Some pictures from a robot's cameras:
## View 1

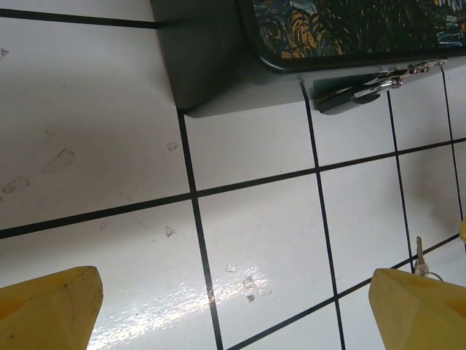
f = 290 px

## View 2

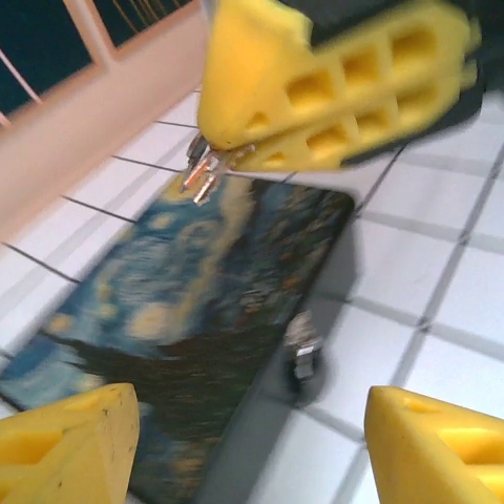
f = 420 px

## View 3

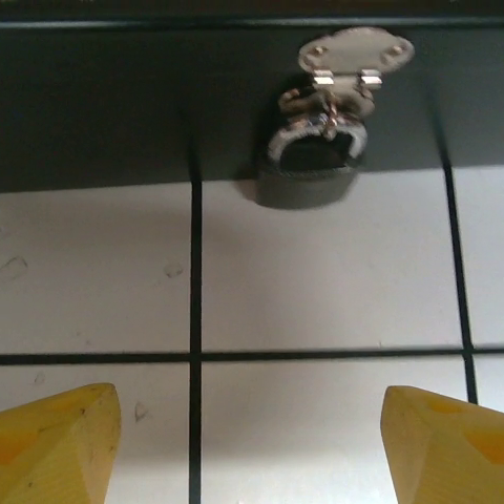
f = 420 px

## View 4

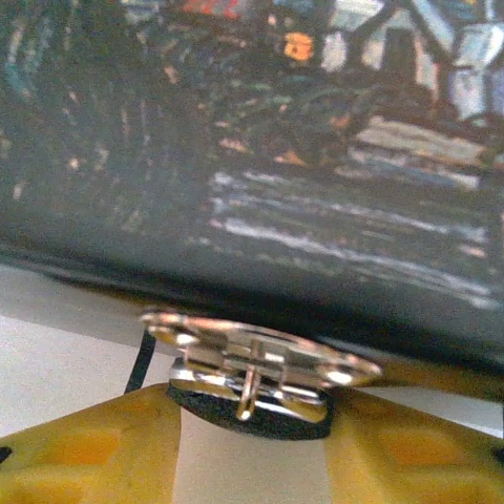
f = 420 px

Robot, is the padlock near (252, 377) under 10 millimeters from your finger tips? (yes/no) No.
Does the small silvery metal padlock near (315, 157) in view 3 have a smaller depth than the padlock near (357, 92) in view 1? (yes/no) Yes.
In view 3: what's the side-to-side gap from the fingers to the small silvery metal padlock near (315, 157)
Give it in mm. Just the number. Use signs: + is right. +19
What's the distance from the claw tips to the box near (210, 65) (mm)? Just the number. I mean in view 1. 84
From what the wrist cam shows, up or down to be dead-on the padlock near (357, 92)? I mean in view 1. up
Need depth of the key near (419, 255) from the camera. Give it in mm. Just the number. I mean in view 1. 271
